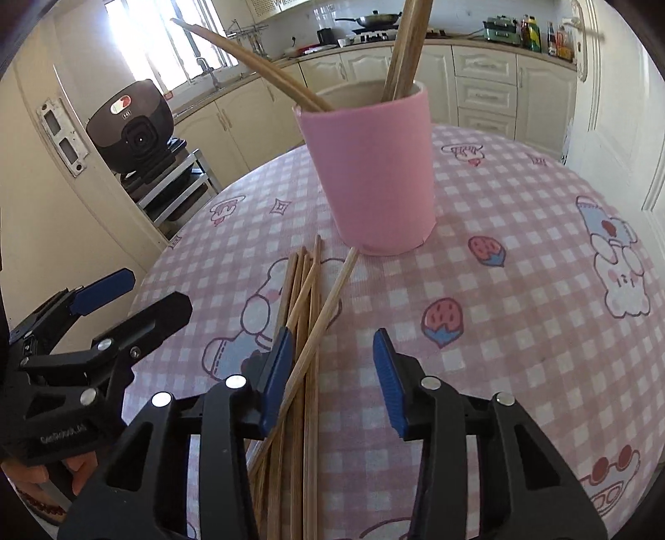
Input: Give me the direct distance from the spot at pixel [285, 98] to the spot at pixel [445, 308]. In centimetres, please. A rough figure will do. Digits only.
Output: 202
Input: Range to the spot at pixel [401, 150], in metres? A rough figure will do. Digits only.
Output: 0.12
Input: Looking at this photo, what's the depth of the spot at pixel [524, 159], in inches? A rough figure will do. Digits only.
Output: 8
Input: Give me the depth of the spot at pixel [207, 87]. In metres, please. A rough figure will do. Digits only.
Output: 1.53
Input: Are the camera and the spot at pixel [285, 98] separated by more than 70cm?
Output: yep
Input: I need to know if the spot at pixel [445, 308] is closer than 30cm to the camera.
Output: yep
